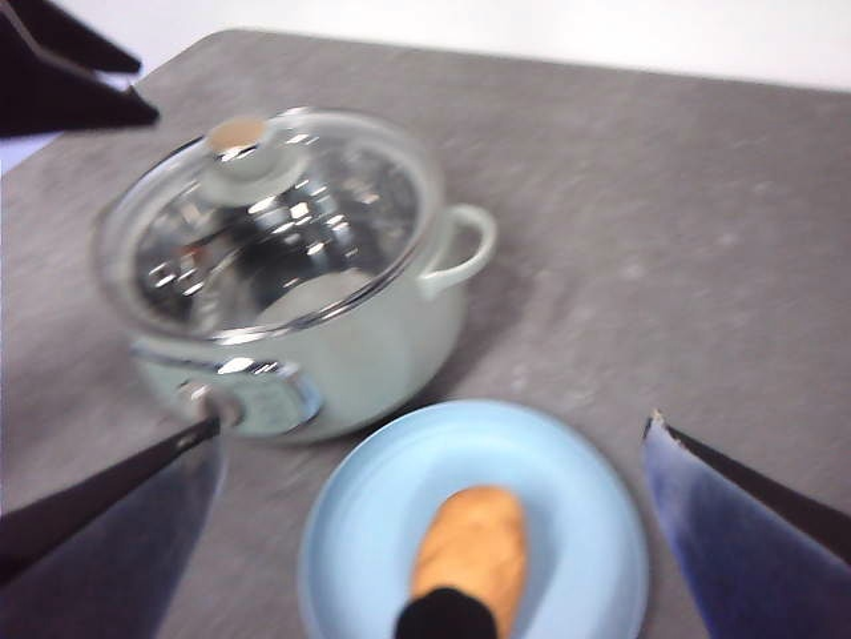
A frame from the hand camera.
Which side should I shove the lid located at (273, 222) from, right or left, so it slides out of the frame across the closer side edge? right
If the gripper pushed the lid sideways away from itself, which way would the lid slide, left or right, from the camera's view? left
